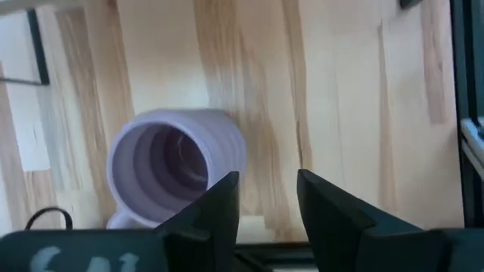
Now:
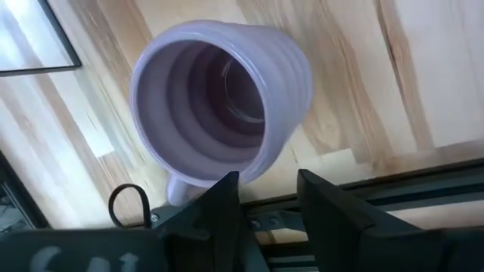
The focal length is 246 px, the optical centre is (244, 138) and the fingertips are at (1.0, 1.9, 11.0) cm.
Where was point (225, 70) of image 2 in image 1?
[180, 142]
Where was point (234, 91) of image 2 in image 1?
[187, 156]
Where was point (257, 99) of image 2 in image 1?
[204, 165]
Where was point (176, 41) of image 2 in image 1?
[151, 122]
